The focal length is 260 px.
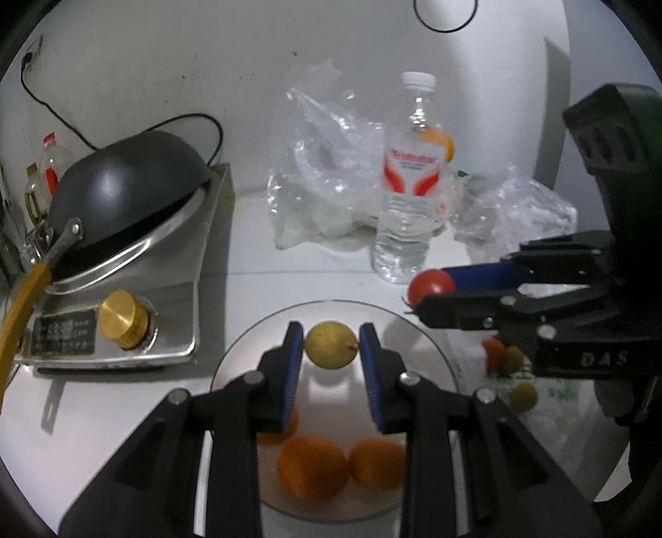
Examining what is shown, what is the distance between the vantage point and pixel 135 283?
172 mm

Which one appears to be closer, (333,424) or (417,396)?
(417,396)

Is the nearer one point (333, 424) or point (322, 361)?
point (322, 361)

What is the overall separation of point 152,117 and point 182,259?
41.3 centimetres

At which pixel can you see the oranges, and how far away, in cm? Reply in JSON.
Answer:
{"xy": [313, 466], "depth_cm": 10.3}

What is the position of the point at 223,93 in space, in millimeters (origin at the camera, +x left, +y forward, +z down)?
(207, 379, -341)

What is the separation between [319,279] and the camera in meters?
0.293

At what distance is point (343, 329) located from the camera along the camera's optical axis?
0.387 feet

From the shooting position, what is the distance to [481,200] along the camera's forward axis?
0.283 meters

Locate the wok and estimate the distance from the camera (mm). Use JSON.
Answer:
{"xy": [123, 173], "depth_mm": 210}

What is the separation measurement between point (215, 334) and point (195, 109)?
0.438 meters

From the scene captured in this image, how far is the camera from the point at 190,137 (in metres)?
0.411

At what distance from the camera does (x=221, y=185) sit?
34.3cm

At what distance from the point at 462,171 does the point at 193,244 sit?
66.2 centimetres

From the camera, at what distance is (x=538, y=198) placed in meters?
0.215

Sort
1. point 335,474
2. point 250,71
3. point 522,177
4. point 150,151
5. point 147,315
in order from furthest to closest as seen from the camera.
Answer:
point 250,71
point 150,151
point 522,177
point 147,315
point 335,474

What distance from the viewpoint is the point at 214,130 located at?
0.419 m

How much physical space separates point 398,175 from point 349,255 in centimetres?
14.1

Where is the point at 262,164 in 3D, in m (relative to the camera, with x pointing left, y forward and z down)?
(0.141, 0.494, -0.219)

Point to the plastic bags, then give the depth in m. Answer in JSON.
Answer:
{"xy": [327, 165], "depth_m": 0.266}
